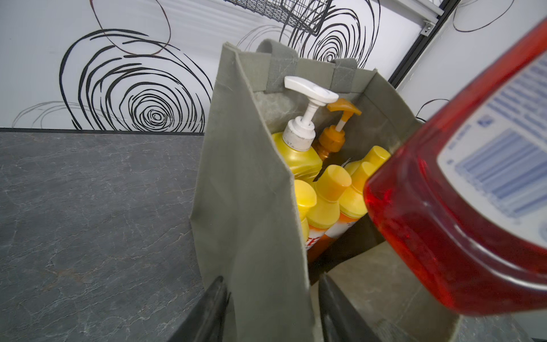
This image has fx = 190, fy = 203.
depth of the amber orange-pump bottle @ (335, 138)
Somewhere near 27.5 cm.
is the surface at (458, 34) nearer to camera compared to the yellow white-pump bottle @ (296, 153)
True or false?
False.
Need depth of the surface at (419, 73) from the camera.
Around 65.0 cm.
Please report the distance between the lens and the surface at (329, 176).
18.7 cm or so.
